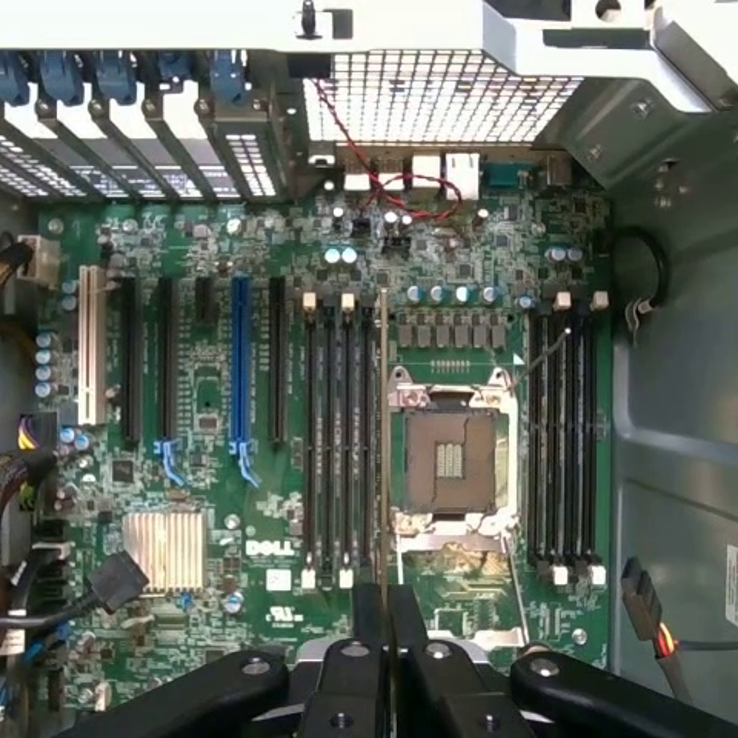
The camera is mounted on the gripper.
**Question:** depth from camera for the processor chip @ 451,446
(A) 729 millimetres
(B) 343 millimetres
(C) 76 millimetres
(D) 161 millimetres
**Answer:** (B)

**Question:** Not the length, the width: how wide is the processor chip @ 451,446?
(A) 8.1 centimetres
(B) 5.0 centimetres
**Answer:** (B)

